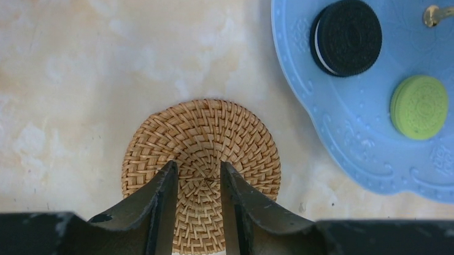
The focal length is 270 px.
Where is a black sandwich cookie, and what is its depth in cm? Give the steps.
Pixel: (346, 29)
Endpoints: (310, 46), (381, 29)
Size in the image = √((381 − 310)² + (46 − 29)²) = 73 px
Real size ≈ 4.7 cm
Depth = focal length × real size ÷ size in the image = 270 × 4.7 ÷ 73 = 17.4 cm
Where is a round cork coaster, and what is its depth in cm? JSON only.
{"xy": [205, 132], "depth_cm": 15.7}
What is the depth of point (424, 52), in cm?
18.7
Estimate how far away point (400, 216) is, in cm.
20.6
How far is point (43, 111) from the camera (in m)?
0.141
